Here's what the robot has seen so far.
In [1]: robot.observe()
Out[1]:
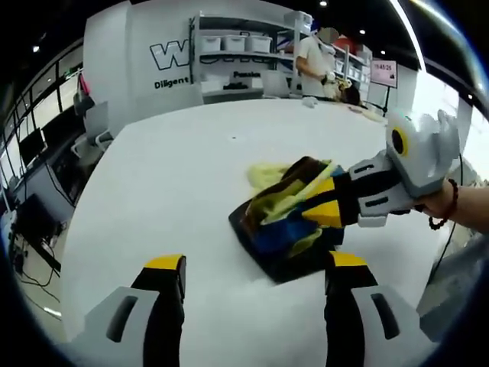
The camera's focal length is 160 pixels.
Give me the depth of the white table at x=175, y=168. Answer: 342 millimetres.
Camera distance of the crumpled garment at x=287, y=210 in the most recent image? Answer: 189 millimetres.
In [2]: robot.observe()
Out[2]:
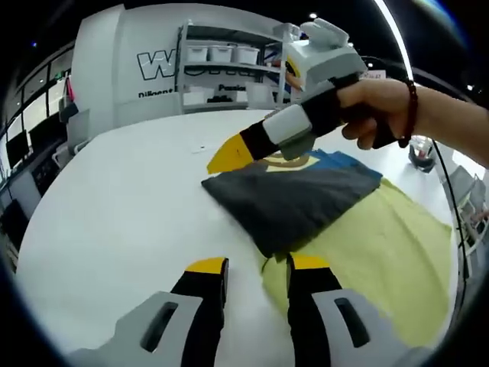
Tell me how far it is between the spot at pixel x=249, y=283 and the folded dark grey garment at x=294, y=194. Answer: 132 millimetres.
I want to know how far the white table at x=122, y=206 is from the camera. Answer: 172 millimetres.
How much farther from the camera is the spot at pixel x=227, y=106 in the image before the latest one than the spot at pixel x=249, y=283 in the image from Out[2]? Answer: 721 millimetres.
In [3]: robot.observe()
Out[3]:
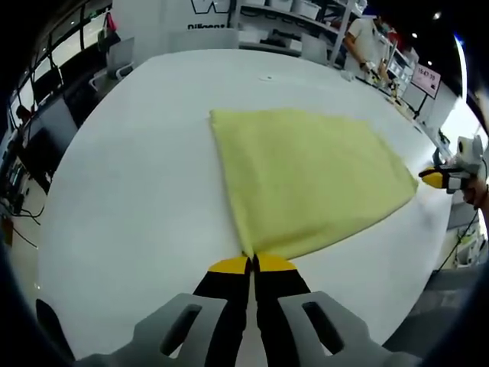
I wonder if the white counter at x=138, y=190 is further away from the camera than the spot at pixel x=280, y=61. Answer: No.
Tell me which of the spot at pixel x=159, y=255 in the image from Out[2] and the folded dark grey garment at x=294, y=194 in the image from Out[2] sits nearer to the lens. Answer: The spot at pixel x=159, y=255 in the image from Out[2].
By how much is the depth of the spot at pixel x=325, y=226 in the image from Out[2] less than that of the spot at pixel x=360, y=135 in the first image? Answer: 402 millimetres.
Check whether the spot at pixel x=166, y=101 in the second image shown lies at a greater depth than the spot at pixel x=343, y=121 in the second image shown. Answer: Yes.
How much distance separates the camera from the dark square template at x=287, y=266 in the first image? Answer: 178 millimetres.
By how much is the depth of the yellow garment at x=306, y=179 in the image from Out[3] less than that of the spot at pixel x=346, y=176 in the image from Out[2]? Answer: 95 millimetres.
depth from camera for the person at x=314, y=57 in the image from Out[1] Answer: 1061 millimetres.
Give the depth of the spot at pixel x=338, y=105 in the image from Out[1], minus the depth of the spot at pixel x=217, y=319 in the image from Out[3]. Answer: 1116 millimetres.
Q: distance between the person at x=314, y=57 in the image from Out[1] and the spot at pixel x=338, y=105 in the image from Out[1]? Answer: 512 millimetres.
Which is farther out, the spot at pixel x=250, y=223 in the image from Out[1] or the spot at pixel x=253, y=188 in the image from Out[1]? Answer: The spot at pixel x=253, y=188 in the image from Out[1].
